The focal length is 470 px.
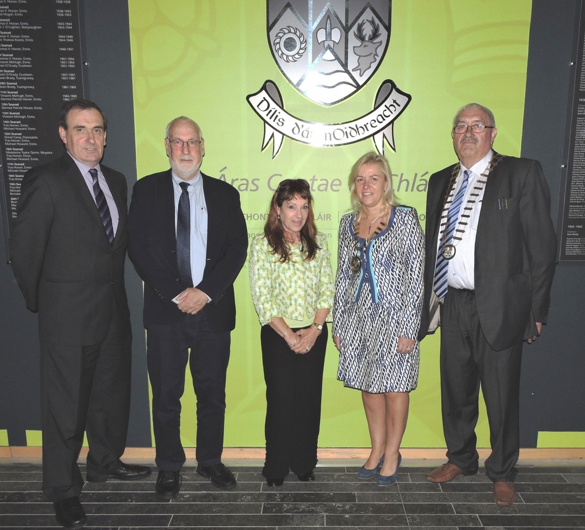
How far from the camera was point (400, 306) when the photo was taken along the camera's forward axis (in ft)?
8.46

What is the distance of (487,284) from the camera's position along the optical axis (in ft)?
8.28

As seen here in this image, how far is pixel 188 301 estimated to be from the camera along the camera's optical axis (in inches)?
101

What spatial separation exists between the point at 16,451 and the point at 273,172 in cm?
260

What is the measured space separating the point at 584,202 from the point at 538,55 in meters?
0.96

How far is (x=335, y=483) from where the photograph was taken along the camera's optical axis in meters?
2.87

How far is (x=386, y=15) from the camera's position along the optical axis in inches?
111

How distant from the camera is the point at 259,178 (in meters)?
2.99

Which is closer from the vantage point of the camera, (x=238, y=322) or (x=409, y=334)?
(x=409, y=334)

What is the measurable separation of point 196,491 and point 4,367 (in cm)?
156

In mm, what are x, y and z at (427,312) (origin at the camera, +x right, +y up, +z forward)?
(800, -285, 2768)

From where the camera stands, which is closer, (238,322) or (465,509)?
(465,509)

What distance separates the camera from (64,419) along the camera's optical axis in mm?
2564

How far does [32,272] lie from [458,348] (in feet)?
7.92

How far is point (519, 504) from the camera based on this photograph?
2.68 meters

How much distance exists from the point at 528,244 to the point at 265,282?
1.47 m

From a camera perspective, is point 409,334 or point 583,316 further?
point 583,316

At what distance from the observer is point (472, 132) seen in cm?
261

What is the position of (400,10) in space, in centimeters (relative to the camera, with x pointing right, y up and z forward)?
(65, 154, 282)

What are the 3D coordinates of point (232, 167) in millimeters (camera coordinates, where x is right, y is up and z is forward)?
(-386, 622, 2976)

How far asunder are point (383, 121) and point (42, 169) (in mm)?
1997
